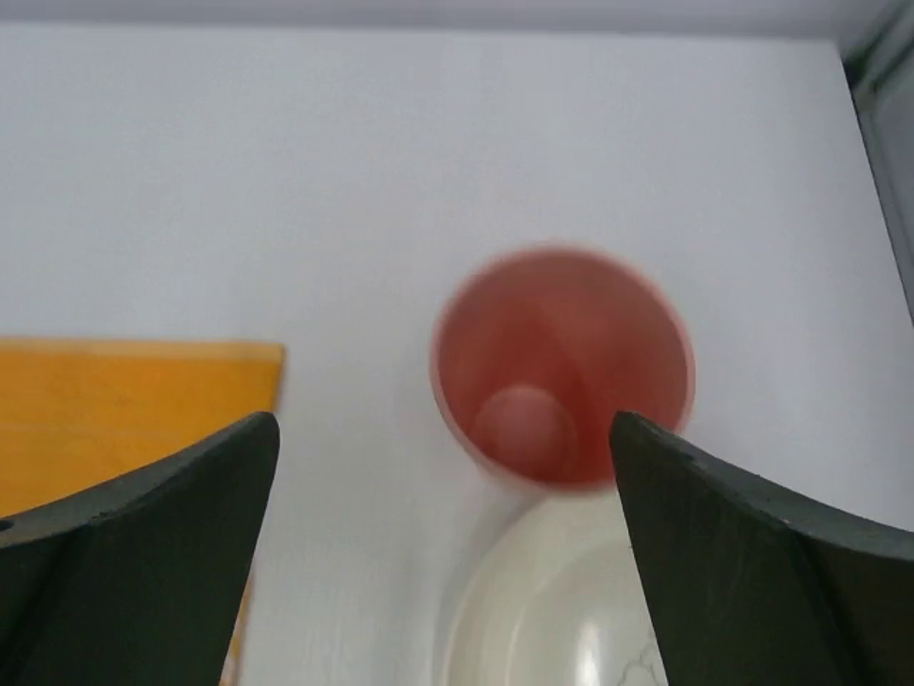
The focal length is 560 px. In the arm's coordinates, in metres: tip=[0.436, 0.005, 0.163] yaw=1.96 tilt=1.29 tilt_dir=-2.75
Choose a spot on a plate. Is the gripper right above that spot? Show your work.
Plate: at (550, 608)
Going straight down, the gripper lands at: (450, 503)
Offset right in the picture: about 0.047 m
Offset up in the picture: about -0.047 m
Picture right, in the arm's axes = (cos(yaw), sin(yaw)) = (cos(1.96), sin(1.96)) = (-0.379, 0.925)
Picture up, in the arm's axes = (-sin(yaw), cos(yaw)) = (-0.925, -0.379)
Move = offset right * picture right + offset up * picture up = 0.047 * (-0.379, 0.925) + (-0.047) * (-0.925, -0.379) = (0.026, 0.061) m
Goal = tip + move = (0.436, 0.005) + (0.026, 0.061) = (0.462, 0.066) m
Distance to move = sqrt(0.026^2 + 0.061^2) = 0.066 m
Lined up (within 0.02 m)? 0.066 >= 0.02, so no
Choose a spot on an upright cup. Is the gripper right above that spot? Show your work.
Upright cup: at (561, 365)
Going straight down, the gripper lands at: (450, 503)
Offset right in the picture: about 0.054 m
Offset up in the picture: about 0.060 m
Picture right, in the arm's axes = (cos(yaw), sin(yaw)) = (cos(1.96), sin(1.96)) = (-0.379, 0.925)
Picture up, in the arm's axes = (-sin(yaw), cos(yaw)) = (-0.925, -0.379)
Move = offset right * picture right + offset up * picture up = 0.054 * (-0.379, 0.925) + 0.060 * (-0.925, -0.379) = (-0.076, 0.027) m
Goal = tip + move = (0.436, 0.005) + (-0.076, 0.027) = (0.360, 0.032) m
Distance to move = sqrt((-0.076)^2 + 0.027^2) = 0.081 m
Lined up (within 0.02 m)? 0.081 >= 0.02, so no
